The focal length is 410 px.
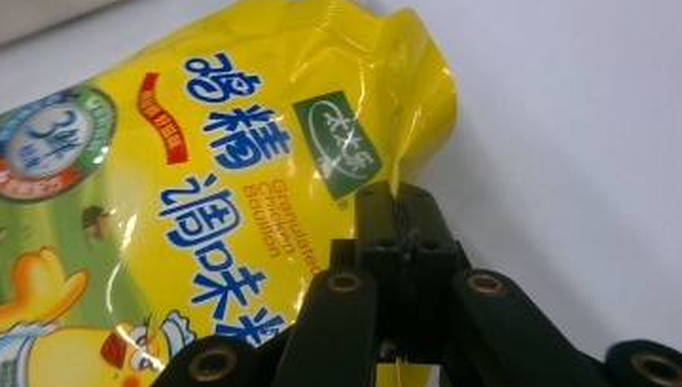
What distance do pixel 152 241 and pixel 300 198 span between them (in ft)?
0.139

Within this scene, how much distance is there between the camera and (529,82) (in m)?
0.170

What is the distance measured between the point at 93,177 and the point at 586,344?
0.162m

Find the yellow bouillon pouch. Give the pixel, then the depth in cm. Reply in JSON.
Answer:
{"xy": [186, 190], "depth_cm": 12.1}

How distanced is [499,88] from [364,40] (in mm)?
65

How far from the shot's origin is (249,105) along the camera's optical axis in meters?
0.136

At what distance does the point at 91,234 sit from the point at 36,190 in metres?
0.024

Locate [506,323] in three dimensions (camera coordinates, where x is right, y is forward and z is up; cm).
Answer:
(2.5, 6.1, -1.9)

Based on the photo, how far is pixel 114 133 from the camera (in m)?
0.128

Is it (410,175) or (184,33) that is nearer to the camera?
(410,175)

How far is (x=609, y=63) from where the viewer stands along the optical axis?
0.174m

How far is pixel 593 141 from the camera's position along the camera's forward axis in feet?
0.522

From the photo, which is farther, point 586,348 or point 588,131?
point 588,131

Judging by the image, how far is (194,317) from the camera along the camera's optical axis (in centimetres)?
10.9

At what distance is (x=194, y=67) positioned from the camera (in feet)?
0.467

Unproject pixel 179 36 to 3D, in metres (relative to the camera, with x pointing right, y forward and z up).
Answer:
(-0.059, 0.150, 0.057)

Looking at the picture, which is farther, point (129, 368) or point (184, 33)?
point (184, 33)

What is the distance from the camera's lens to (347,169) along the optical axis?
11.2 cm
